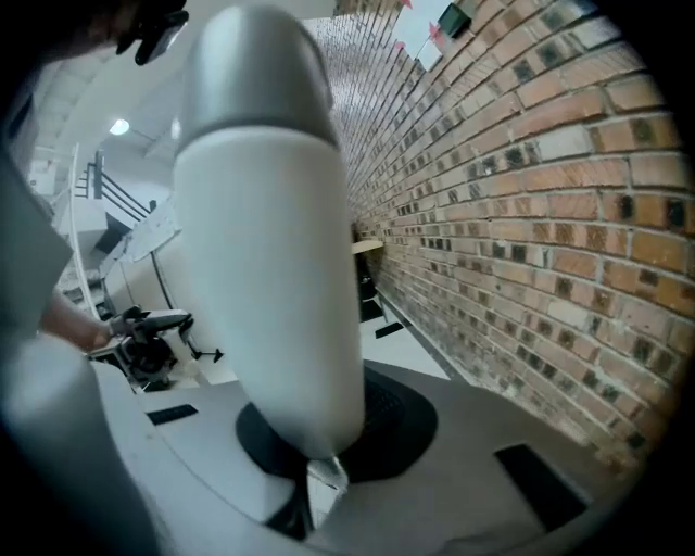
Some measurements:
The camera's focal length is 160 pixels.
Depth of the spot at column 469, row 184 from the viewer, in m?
Approx. 0.378 m

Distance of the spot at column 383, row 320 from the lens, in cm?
Approx. 144.6 cm

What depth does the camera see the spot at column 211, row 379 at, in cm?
Approx. 111.7 cm

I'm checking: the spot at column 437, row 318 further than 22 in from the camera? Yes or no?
Yes

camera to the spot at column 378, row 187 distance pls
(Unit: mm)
Approx. 1041 mm

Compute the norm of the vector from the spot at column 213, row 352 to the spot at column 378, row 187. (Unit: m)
Approx. 2.324 m

